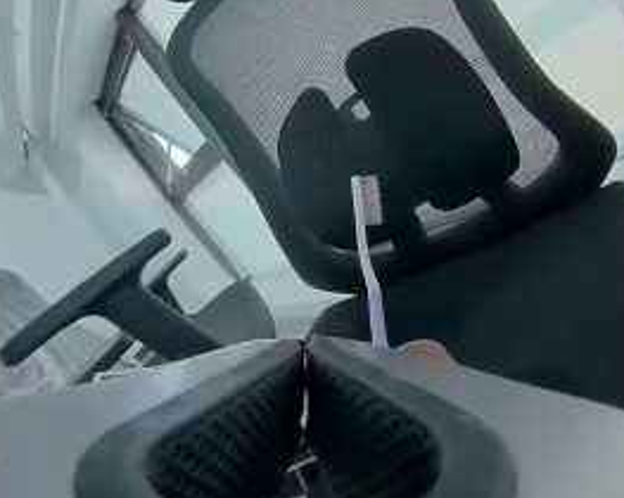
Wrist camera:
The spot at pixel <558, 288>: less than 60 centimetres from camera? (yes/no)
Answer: yes
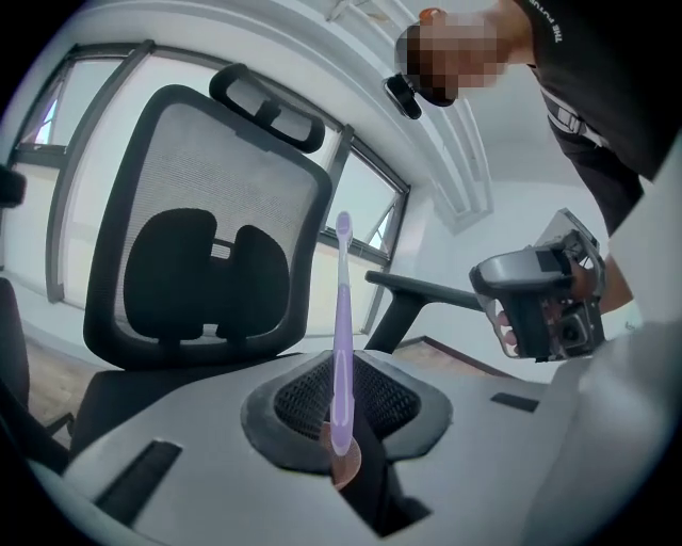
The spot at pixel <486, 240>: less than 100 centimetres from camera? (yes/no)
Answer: no
